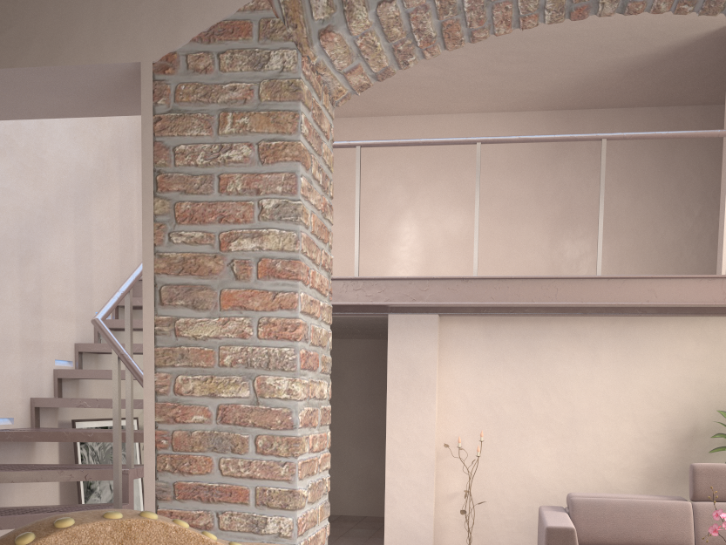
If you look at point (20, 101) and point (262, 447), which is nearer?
point (262, 447)

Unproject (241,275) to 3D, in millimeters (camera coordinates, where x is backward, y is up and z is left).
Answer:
(-2222, -11, 329)

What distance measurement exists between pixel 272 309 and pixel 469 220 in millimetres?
6429

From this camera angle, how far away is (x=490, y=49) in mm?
7172

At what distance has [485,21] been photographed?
8.24 ft

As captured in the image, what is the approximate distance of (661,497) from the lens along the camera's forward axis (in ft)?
17.1

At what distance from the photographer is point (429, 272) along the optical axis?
8449 mm

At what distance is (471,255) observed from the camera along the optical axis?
8392mm

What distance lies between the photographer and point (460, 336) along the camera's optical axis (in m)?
6.47

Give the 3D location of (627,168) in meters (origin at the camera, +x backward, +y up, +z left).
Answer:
(-8.24, 1.00, -2.63)

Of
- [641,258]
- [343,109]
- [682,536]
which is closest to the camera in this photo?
[682,536]

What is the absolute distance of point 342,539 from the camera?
284 inches

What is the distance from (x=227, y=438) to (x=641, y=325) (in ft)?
15.8

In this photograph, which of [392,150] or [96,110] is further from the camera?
[392,150]

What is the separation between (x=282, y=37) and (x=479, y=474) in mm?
4683

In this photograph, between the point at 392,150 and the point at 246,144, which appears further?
the point at 392,150

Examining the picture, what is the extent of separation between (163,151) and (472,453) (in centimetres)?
459

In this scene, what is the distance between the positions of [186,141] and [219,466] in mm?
890

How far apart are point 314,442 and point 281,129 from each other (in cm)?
86

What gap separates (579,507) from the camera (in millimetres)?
5119

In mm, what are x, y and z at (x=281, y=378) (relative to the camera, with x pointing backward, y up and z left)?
(-2159, -286, 222)

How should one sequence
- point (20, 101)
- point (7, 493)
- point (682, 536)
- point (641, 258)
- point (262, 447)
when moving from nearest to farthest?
point (262, 447)
point (20, 101)
point (7, 493)
point (682, 536)
point (641, 258)

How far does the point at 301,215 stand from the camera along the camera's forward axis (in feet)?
7.30
